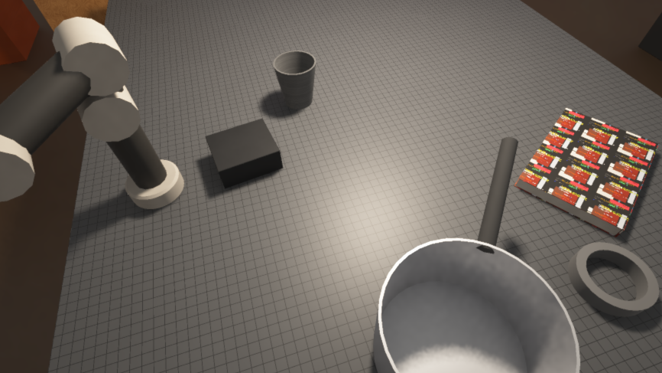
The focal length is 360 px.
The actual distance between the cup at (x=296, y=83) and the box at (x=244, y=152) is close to 7.3 inches.
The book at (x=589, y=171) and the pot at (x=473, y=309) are 13.5 inches apart.
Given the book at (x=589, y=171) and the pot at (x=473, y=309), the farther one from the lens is the book.
